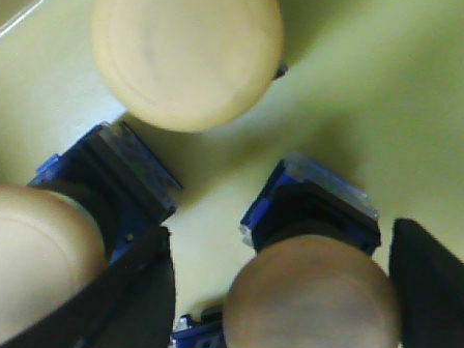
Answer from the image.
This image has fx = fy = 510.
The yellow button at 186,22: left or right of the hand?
left
